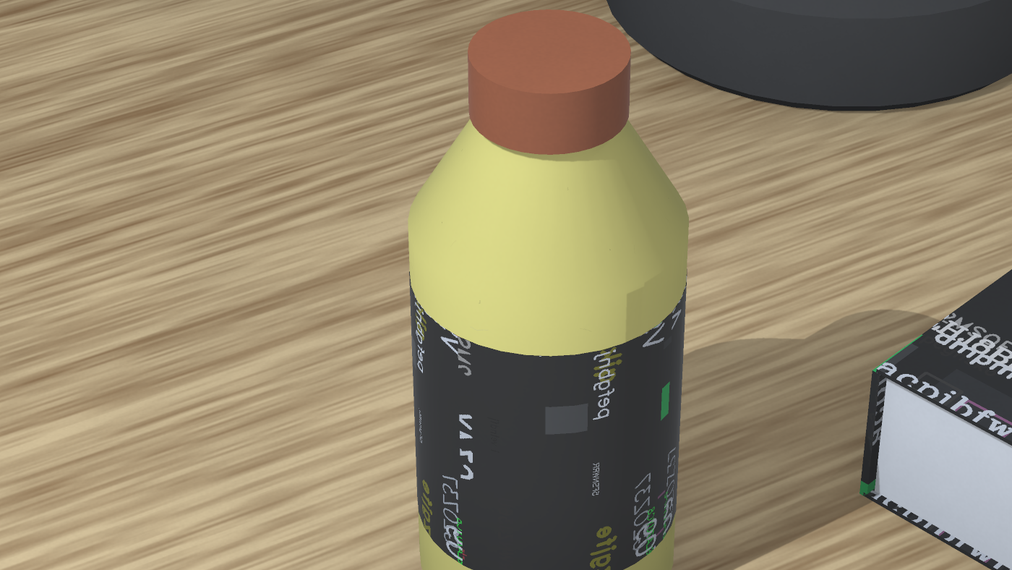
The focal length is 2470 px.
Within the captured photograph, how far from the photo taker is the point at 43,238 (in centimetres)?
62.1

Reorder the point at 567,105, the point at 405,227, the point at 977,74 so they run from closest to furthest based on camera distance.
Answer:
the point at 567,105
the point at 405,227
the point at 977,74

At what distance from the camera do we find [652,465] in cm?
49.0

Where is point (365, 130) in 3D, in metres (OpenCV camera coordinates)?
(-0.038, -0.041, 0.661)

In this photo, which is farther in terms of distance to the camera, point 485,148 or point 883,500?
point 883,500

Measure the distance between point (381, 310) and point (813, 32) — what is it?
0.143 m

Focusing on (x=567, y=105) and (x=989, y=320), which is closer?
(x=567, y=105)

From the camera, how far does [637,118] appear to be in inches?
26.18

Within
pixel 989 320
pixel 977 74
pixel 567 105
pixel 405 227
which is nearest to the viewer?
pixel 567 105

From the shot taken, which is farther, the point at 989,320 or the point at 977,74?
the point at 977,74

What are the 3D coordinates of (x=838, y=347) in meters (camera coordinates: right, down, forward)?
(0.078, 0.015, 0.583)

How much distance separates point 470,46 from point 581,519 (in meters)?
0.098

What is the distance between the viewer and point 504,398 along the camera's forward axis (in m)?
0.470

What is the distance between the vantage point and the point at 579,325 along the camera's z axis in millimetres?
459

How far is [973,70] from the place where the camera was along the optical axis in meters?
0.664

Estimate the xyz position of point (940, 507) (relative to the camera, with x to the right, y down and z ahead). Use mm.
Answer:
(93, 47, 527)

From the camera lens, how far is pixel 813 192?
2.086 feet

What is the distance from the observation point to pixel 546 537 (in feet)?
1.604

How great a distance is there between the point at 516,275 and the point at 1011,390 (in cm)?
12.1

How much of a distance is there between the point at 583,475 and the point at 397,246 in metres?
0.151

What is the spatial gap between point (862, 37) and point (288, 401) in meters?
0.188

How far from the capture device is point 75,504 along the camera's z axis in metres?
0.540

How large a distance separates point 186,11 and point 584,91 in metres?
0.292
